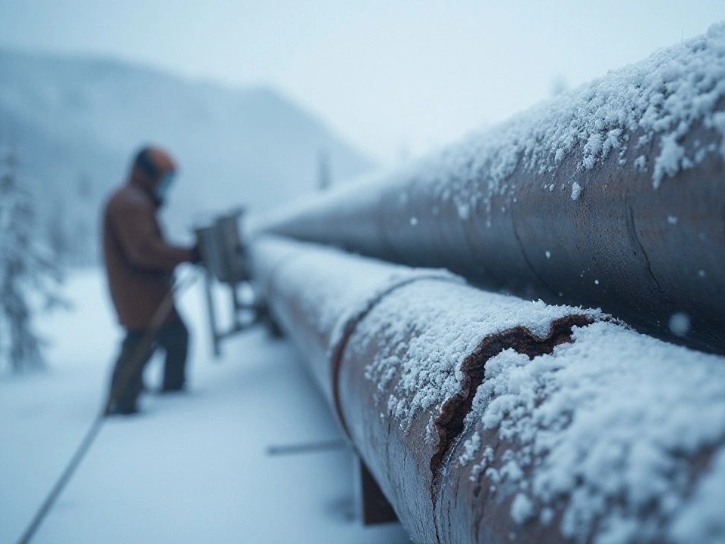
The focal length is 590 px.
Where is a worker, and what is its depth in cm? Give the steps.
Pixel: (143, 279)
Opposite edges: (137, 412), (143, 148)
Span in pixels = √((143 - 137)² + (412 - 148)²) = 264 px
Actual span ≈ 171.0 cm
Distance = focal length × actual span / span in pixels = 590 × 171.0 / 264 = 382.2 cm
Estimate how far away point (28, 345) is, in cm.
533.4
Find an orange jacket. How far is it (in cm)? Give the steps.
Pixel: (137, 254)
Opposite edges: (133, 168), (144, 327)
Span in pixels = √((144 - 133)² + (327 - 168)²) = 159 px
Actual span ≈ 102.7 cm
Distance = focal length × actual span / span in pixels = 590 × 102.7 / 159 = 381.1 cm
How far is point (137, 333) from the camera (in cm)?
387.3
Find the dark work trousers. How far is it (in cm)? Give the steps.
Pixel: (172, 366)
Opposite edges: (115, 403), (186, 328)
Span in pixels = √((186 - 115)² + (403 - 328)²) = 103 px
Actual span ≈ 69.9 cm
Distance = focal length × actual span / span in pixels = 590 × 69.9 / 103 = 400.4 cm
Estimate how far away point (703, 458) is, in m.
1.037
